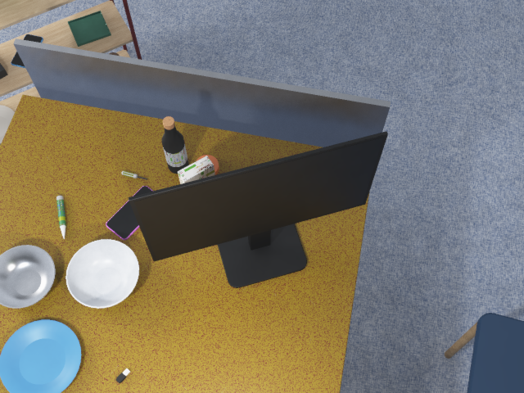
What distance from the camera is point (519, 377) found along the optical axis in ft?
6.396

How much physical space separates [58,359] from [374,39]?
82.32 inches

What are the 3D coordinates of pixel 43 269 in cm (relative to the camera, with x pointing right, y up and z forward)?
(-58.2, -19.5, 177.2)

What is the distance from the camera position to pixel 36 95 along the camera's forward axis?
2.931m

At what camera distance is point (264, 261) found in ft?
5.847

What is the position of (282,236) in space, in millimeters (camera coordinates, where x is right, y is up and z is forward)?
(57, -108, 1815)

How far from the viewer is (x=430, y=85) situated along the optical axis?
297.2 centimetres

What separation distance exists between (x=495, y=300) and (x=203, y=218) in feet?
4.875

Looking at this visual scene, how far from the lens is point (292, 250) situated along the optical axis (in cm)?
179.6

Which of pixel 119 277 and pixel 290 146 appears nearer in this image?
pixel 119 277

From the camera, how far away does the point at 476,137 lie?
285.0cm

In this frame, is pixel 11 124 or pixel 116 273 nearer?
pixel 116 273

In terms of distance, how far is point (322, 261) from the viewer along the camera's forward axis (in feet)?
5.883

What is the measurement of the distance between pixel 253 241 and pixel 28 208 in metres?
0.649

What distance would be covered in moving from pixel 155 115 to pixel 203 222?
72.1cm

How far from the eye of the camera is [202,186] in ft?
4.508

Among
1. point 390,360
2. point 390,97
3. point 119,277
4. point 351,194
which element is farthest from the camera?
point 390,97
